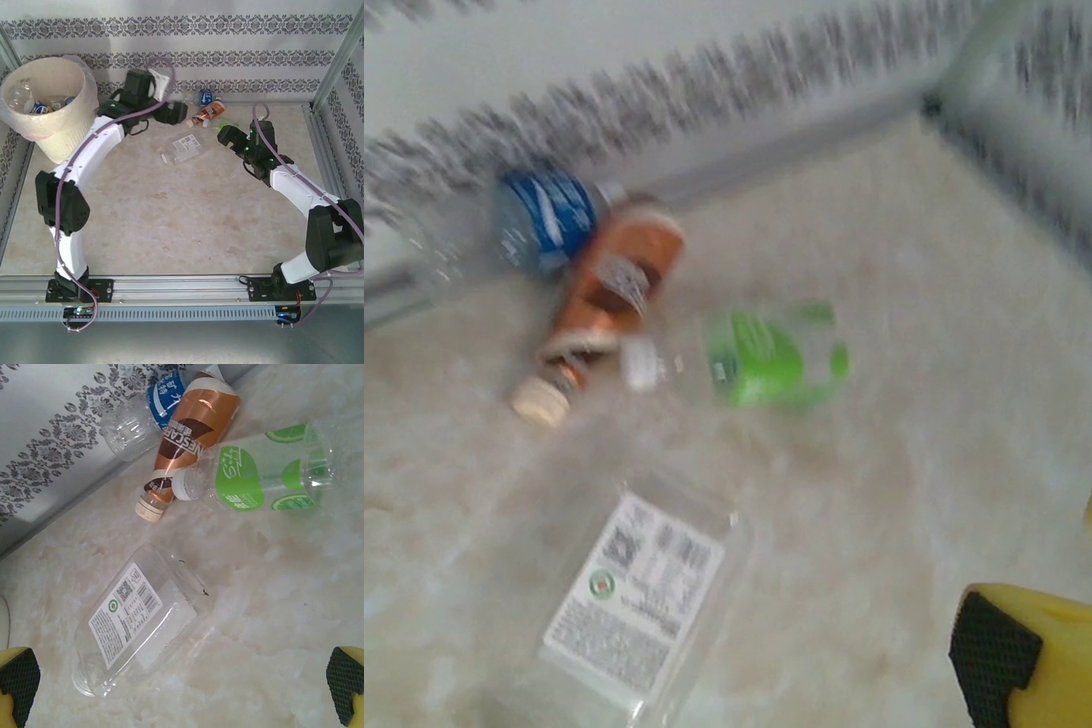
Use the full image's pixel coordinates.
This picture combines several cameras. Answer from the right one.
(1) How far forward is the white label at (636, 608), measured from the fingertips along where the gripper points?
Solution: Approx. 0.154 m.
